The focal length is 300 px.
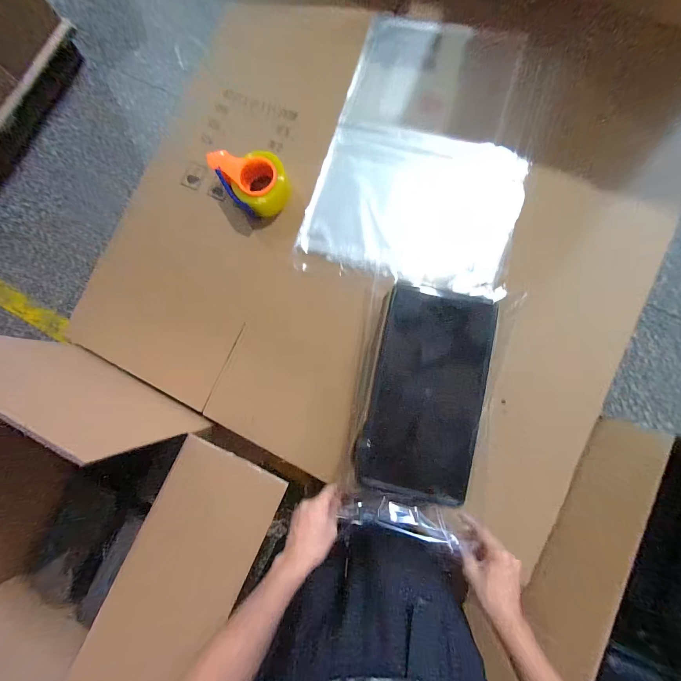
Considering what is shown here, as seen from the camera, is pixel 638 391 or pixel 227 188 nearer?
pixel 227 188

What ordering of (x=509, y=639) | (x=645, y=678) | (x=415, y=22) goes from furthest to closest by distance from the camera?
(x=415, y=22), (x=645, y=678), (x=509, y=639)

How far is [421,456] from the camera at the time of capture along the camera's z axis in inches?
17.39

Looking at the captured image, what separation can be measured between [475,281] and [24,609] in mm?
1288

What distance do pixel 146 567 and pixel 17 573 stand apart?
1.656 ft

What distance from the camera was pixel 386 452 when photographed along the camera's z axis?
0.447m

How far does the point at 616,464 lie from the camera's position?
503mm

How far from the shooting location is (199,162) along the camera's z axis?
67.8 cm

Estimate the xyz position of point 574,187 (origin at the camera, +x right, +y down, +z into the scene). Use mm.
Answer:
(429, -280, 556)

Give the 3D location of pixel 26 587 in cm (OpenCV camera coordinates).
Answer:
(-75.7, 59.7, 73.1)

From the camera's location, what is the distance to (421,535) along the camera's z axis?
16.58 inches

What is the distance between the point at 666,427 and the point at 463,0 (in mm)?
1437

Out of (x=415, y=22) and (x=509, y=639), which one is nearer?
(x=509, y=639)

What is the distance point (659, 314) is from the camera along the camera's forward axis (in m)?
1.141

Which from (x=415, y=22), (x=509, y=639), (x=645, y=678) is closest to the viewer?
(x=509, y=639)

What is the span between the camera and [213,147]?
0.680 meters

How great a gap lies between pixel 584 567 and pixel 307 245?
2.393ft

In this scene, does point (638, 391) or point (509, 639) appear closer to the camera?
point (509, 639)

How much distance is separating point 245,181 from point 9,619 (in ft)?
3.742

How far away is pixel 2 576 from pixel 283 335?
2.709ft

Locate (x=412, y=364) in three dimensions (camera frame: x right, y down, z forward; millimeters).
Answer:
(108, 36, 457)

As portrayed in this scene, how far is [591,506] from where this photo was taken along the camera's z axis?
503 mm

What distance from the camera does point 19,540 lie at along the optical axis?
674 mm
